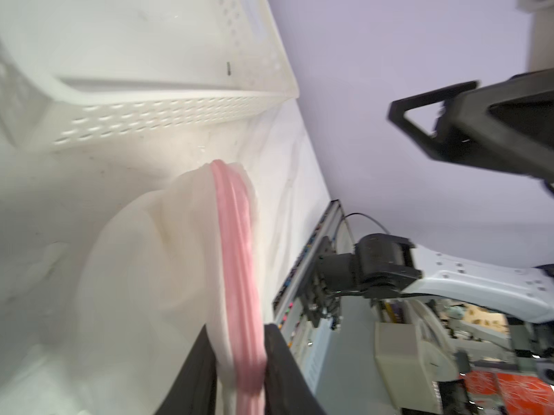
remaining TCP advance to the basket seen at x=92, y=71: 159 millimetres.
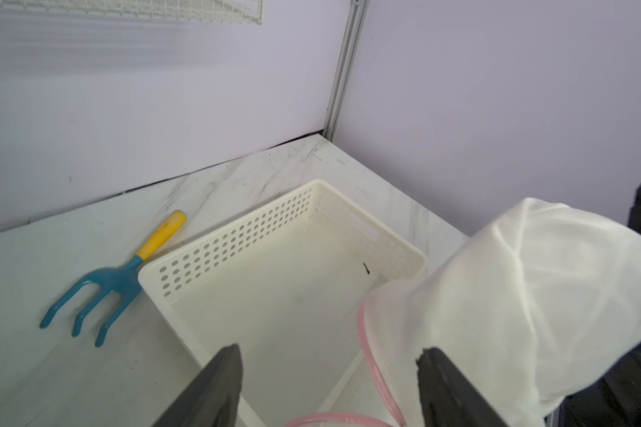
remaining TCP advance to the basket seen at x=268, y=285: 290 millimetres.
